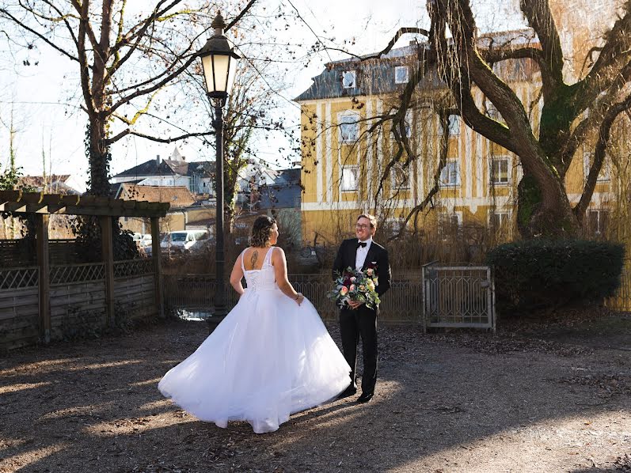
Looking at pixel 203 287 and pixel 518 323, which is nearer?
pixel 518 323

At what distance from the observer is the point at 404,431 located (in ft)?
19.8

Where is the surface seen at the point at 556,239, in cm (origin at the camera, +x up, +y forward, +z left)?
(-6, 1328, -488)

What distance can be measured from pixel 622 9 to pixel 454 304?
7712 millimetres

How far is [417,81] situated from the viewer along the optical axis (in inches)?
557

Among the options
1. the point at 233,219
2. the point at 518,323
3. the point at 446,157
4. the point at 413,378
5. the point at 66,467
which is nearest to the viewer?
the point at 66,467

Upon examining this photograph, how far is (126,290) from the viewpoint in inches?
550

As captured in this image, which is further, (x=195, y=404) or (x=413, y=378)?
(x=413, y=378)

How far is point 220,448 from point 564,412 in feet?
11.4

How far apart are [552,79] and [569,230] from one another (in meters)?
3.66

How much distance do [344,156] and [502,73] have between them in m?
4.33

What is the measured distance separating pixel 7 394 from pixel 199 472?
4.06 metres

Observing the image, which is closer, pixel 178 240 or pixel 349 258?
pixel 349 258

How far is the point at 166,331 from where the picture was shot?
1376cm

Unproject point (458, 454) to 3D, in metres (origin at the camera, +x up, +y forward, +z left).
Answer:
(-1.78, 5.37, -1.17)

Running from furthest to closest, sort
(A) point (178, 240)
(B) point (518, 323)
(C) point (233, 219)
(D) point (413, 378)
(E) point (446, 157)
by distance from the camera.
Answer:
(A) point (178, 240) → (C) point (233, 219) → (E) point (446, 157) → (B) point (518, 323) → (D) point (413, 378)

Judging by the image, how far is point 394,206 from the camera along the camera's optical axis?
16054mm

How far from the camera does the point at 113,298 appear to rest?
522 inches

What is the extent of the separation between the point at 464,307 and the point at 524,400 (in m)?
5.60

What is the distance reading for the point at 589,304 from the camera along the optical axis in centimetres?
1313

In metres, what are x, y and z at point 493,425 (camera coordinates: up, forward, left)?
(-1.78, 6.17, -1.68)

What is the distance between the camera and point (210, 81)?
8.42m

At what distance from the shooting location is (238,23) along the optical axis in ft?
53.2
